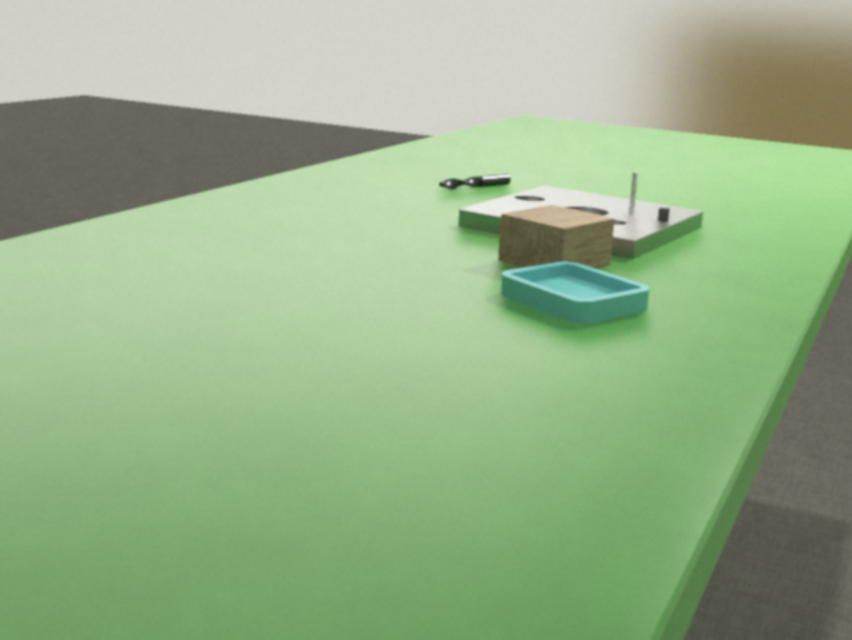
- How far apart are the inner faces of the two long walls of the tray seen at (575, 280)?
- 2.1 inches
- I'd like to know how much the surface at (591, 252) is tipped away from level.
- 90 deg
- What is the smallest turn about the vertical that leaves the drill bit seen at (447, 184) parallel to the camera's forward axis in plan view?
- 52 deg
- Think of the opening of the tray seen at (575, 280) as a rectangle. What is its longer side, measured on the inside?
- 2.6 inches
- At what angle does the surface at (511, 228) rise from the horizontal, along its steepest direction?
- 90 deg
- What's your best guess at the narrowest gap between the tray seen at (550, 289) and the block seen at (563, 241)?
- 0.4 inches
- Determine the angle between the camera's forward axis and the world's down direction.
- 73 deg
